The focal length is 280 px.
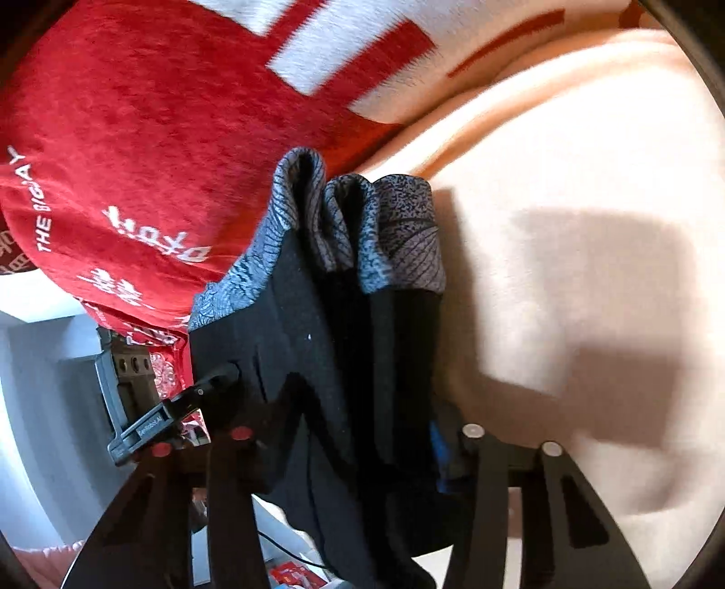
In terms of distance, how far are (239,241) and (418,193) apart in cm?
21.3

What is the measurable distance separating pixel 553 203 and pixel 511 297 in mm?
48

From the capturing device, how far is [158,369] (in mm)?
1461

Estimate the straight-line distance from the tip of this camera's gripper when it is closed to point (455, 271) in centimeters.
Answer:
7.5

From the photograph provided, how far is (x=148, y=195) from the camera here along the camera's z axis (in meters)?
0.169

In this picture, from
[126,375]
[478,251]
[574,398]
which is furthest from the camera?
[126,375]

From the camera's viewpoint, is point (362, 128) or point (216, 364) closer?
point (362, 128)

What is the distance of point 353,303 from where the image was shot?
0.100 m

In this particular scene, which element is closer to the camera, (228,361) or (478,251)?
(478,251)

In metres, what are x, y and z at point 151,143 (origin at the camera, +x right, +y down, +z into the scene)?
(-0.133, -0.107, 0.121)

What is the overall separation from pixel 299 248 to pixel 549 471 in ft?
0.357

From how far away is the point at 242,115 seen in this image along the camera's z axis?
0.116 m

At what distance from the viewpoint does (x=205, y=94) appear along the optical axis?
0.097 meters

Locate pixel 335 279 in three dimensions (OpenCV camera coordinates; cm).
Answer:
(-0.7, -1.0, 9.9)

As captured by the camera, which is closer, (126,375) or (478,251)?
(478,251)

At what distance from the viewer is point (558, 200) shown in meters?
0.089

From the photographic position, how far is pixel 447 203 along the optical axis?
0.134 meters

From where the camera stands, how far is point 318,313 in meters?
0.097

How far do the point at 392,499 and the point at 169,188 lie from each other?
24.5 centimetres

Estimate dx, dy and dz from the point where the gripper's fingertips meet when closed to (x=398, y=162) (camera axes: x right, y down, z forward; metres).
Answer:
(0.025, -0.121, 0.016)

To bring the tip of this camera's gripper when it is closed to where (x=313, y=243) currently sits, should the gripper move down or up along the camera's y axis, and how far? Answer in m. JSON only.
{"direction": "up", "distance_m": 0.060}

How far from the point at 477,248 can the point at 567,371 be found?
0.073m

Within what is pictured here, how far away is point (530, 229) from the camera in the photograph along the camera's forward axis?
102 millimetres

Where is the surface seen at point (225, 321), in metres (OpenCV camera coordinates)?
(-0.097, 0.010, 0.193)

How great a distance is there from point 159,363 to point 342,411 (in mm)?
1905

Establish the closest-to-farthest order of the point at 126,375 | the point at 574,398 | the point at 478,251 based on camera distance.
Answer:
the point at 574,398 < the point at 478,251 < the point at 126,375

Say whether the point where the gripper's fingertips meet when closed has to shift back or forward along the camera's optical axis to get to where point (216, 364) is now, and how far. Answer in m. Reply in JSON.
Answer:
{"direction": "forward", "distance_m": 0.082}
